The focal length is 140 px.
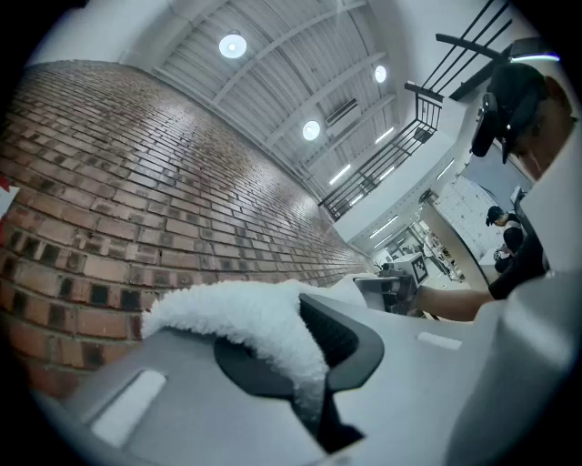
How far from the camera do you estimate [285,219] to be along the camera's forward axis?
1.262 m

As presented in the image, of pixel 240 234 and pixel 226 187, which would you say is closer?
pixel 240 234

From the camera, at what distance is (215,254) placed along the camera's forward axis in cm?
45.9

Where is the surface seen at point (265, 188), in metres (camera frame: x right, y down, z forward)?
(-0.302, -0.461, 1.482)

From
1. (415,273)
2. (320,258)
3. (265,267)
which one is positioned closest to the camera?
(415,273)

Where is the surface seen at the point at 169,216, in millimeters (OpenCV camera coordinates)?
(-437, -50, 393)

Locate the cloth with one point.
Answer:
[250, 323]

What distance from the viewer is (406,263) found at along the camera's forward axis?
0.247m

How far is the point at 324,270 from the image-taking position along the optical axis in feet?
3.711

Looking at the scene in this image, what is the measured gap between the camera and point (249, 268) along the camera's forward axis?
541mm

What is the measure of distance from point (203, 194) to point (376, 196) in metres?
3.605

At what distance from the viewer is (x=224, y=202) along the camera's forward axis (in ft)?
2.366

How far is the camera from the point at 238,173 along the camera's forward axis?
1.199m

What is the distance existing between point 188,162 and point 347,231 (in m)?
3.284

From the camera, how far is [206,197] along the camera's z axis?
2.051ft

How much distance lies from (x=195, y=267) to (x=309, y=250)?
3.089 ft

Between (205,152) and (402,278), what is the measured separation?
1442mm
